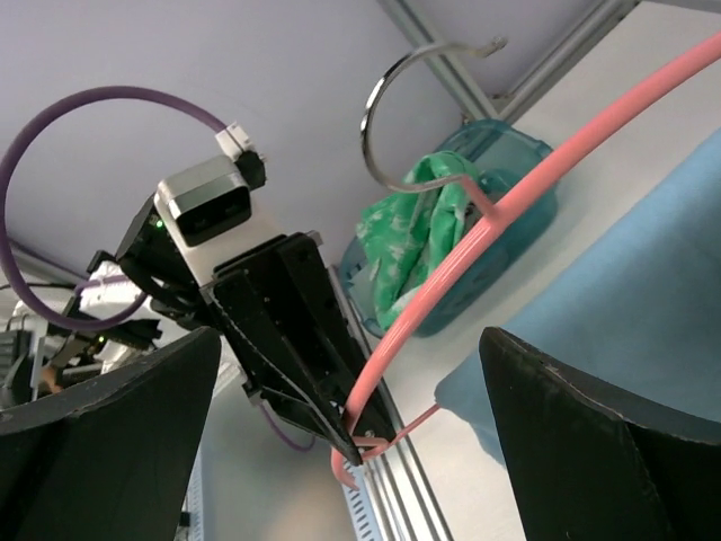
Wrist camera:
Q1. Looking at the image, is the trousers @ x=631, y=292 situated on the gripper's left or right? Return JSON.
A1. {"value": "right"}

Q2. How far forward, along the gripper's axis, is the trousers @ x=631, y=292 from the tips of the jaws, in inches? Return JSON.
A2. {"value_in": 2.7}

